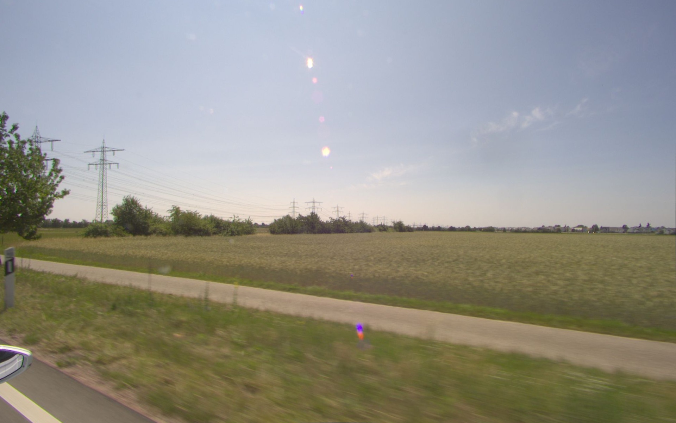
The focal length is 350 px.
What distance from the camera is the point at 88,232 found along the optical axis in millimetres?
45966

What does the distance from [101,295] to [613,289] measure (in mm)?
13629

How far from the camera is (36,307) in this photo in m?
6.17

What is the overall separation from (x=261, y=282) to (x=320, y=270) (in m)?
2.64

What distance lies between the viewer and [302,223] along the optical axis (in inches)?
3012

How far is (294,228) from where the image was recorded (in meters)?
76.4

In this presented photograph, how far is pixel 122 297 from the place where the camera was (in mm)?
7122

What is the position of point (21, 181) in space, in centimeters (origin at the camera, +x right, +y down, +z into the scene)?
(-1394, -157, 1520)

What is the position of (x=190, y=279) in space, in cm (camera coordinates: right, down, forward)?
(-707, 282, 1649)

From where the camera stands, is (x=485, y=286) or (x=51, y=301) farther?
(x=485, y=286)

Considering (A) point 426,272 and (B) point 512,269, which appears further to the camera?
(B) point 512,269

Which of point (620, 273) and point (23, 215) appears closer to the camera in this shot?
point (620, 273)

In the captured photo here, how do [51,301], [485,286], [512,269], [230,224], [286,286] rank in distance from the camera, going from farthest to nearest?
[230,224] → [512,269] → [286,286] → [485,286] → [51,301]

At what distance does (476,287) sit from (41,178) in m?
21.1

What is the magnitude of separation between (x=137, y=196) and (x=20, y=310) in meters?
49.3

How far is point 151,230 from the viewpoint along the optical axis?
4926 centimetres

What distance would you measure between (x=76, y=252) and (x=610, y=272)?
109 ft

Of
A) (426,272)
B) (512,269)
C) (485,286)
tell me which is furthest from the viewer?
(512,269)

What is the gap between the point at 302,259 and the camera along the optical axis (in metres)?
17.9

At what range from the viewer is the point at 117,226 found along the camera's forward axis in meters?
47.5

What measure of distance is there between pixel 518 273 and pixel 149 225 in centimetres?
4827

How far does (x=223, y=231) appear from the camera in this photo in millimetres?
59548

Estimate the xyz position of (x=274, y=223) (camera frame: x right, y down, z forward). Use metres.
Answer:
(-13.05, 1.08, 71.02)
